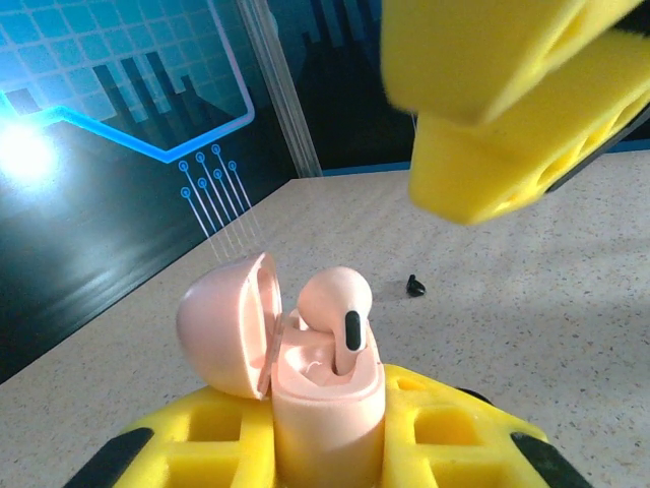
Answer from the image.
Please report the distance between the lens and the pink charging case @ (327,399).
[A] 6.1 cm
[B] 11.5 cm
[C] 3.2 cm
A
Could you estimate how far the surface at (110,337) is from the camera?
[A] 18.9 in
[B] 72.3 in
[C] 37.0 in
A
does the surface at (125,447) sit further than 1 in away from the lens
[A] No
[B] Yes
B
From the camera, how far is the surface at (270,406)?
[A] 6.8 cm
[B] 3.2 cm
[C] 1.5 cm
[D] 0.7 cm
A
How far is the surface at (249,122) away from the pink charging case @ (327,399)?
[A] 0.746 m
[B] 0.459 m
A
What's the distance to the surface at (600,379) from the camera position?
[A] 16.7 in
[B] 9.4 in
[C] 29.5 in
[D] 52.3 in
B
